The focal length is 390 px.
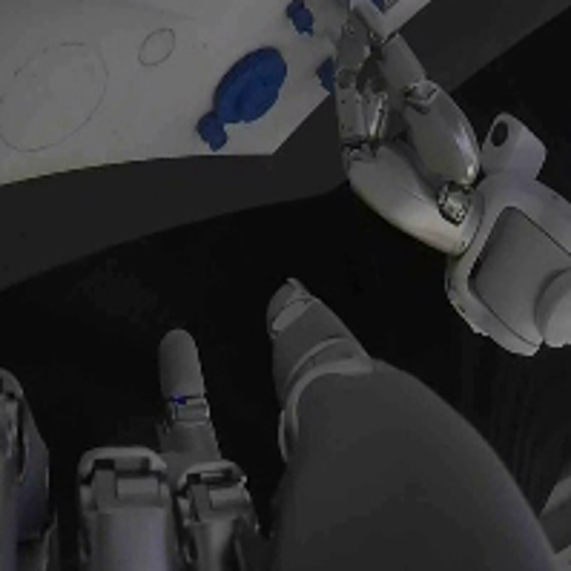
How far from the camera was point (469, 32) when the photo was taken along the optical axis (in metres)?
0.49

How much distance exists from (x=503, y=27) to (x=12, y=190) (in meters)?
0.66

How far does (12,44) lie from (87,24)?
36 mm

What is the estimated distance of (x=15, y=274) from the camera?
0.28m

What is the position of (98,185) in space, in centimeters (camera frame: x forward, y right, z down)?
(28.8, -14.5, -7.0)

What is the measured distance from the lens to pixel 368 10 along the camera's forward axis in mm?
245

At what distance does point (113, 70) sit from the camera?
20.0 cm

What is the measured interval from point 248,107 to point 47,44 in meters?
0.17

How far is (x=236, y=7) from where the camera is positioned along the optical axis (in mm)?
223

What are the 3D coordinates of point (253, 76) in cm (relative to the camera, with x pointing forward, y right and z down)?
(28.1, -2.2, -12.6)

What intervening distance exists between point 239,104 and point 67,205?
0.15 metres

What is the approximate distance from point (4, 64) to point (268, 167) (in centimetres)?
39.4

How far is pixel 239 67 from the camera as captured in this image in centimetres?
27.4

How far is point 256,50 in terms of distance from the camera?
0.905 ft

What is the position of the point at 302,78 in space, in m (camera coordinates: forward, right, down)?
(0.358, 0.016, -0.158)

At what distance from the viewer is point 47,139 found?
0.20m

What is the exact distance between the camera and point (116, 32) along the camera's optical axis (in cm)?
18.0
